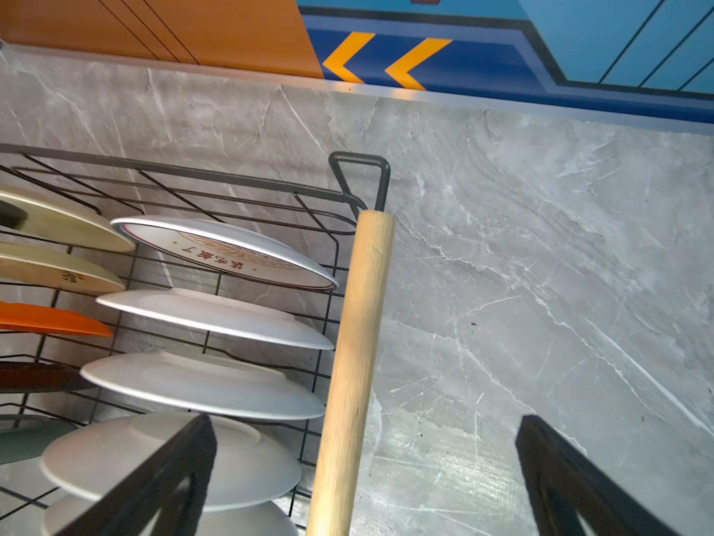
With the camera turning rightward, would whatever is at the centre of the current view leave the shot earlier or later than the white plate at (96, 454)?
Later.
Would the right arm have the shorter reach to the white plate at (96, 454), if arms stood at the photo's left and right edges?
No.
